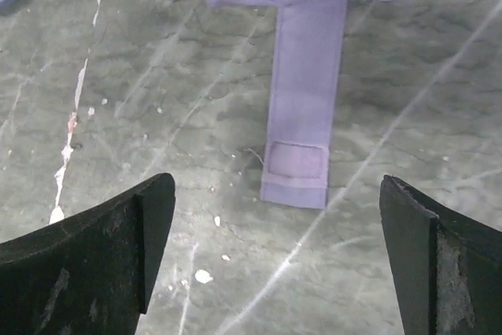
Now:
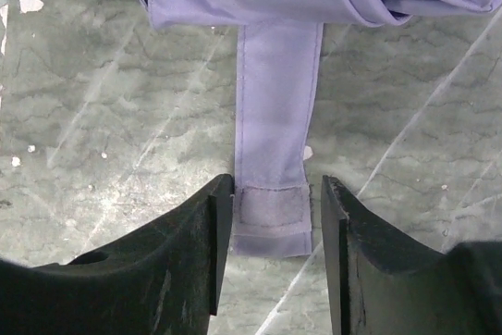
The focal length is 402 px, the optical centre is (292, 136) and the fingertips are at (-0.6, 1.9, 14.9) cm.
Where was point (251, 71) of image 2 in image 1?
[285, 48]
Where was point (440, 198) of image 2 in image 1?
[441, 168]
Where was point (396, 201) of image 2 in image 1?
[401, 168]
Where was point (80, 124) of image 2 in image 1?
[144, 83]
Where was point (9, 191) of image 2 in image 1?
[83, 135]
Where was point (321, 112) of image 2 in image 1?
[340, 84]
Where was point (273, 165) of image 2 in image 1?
[298, 126]
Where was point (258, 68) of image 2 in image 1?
[291, 45]
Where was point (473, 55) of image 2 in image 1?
[475, 42]
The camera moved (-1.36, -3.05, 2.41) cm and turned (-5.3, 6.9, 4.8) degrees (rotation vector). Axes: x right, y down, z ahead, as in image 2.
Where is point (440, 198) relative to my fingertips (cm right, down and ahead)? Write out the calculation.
In image 1: (441, 168)
Lens distortion: small
Without the rotation = (441, 168) rotated by (5.3, -6.9, -4.8) degrees = (388, 120)
Shift in y = 120 - 198 = -78 px
Pixels from centre = 120 - 136 = -16 px
Depth = (focal length · move down - pixels from centre · move ahead) / shift = (402 · (-3.05) - (-16) · 2.41) / (-78) = (-1226.1 - (-38.56)) / (-78) = -1187.54 / (-78) = 15.2 cm
Right of the camera = (x - centre x) · depth / focal length = (440 - 292) · 15.2 / 402 = 5.6 cm
Down from the camera = (y - centre y) · depth / focal length = (198 - 136) · 15.2 / 402 = 2.3 cm
Offset = (right, down, depth) - fingertips = (5.6, 2.3, 15.2) - (-0.6, 1.9, 14.9) = (6.2, 0.4, 0.3) cm
Between the fingers? no
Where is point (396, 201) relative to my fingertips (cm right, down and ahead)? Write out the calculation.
In image 1: (401, 168)
Lens distortion: small
Without the rotation = (401, 168) rotated by (5.3, -6.9, -4.8) degrees = (351, 123)
Shift in y = 123 - 201 = -78 px
Pixels from centre = 123 - 136 = -13 px
Depth = (focal length · move down - pixels from centre · move ahead) / shift = (402 · (-3.05) - (-13) · 2.41) / (-78) = (-1226.1 - (-31.33)) / (-78) = -1194.77 / (-78) = 15.3 cm
Right of the camera = (x - centre x) · depth / focal length = (396 - 292) · 15.3 / 402 = 4.0 cm
Down from the camera = (y - centre y) · depth / focal length = (201 - 136) · 15.3 / 402 = 2.5 cm
Offset = (right, down, depth) - fingertips = (4.0, 2.5, 15.3) - (-0.6, 1.9, 14.9) = (4.6, 0.6, 0.4) cm
Between the fingers? maybe
